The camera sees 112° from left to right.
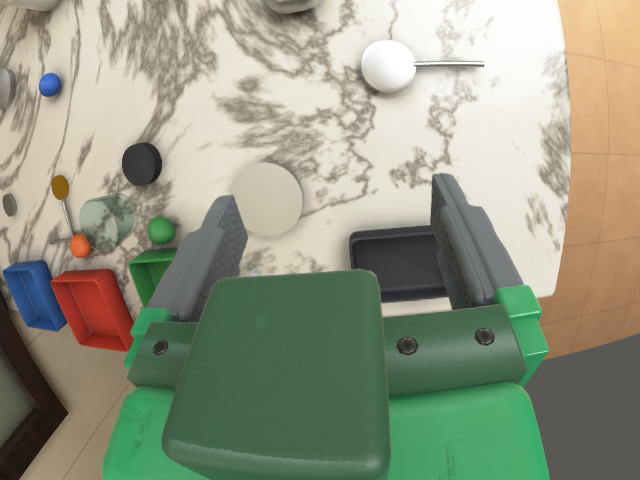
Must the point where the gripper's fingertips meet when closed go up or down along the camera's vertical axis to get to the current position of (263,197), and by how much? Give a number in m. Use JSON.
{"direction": "up", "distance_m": 0.023}

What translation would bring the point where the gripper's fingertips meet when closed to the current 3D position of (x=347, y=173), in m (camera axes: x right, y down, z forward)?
(0.018, -0.044, 0.130)

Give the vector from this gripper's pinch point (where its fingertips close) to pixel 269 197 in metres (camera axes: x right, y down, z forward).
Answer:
(-0.052, -0.023, 0.135)

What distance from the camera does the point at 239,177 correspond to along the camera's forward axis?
28.8 centimetres

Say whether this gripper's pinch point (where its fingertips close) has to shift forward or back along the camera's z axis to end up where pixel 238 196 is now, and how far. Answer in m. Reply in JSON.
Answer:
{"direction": "forward", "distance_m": 0.137}

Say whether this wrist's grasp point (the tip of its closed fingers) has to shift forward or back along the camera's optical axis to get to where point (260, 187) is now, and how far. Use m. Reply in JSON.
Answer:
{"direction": "forward", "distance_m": 0.132}

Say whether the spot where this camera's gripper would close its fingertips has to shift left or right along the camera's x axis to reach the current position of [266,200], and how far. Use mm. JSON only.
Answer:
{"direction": "left", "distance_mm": 55}

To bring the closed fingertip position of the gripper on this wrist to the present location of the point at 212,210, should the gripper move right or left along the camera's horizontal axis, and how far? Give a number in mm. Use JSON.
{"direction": "left", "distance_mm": 56}

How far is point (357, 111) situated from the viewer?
0.872ft

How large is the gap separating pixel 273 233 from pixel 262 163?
0.218 feet

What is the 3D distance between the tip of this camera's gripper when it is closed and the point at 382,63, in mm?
160

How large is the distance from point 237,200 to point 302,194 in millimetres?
62

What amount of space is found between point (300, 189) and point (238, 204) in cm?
6.1

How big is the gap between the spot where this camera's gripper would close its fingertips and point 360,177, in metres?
0.139

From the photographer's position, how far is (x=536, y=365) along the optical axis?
70mm

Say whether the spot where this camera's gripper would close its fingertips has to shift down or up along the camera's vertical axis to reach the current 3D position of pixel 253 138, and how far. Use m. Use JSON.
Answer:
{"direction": "up", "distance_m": 0.077}

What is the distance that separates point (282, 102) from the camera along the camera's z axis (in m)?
0.269

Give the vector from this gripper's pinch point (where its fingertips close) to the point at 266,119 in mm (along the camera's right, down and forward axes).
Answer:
(-55, -92, 118)

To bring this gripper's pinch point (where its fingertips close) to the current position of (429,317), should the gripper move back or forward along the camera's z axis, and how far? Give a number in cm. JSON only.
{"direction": "back", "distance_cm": 8.7}

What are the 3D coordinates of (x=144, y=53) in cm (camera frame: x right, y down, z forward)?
(-17.7, -18.8, 25.8)
